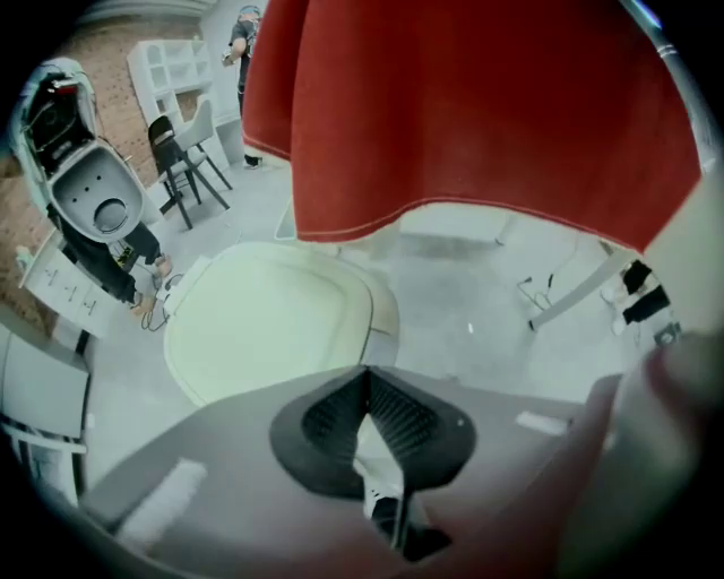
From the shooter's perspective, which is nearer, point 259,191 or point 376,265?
point 376,265

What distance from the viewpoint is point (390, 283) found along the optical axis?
663 mm

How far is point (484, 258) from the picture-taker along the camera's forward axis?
0.72 m

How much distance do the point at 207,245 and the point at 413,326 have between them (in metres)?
1.20

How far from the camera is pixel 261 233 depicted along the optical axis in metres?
0.85

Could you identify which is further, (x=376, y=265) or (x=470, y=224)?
(x=470, y=224)

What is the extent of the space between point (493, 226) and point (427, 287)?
657 millimetres

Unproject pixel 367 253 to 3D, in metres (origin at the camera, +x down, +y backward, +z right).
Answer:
(-0.118, -0.739, 0.014)

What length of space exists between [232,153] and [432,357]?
3.26m

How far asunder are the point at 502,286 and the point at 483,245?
0.795 ft

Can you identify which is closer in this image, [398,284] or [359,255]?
[398,284]

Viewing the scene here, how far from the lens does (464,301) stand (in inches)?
23.95

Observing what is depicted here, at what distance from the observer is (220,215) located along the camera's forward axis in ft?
3.25

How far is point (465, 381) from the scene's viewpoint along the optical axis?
0.46 metres

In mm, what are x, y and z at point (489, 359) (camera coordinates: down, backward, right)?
(277, -490, 443)

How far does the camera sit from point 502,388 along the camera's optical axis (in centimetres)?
43.2

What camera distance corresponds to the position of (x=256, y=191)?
116.5cm

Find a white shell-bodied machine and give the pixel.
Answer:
(96, 199)
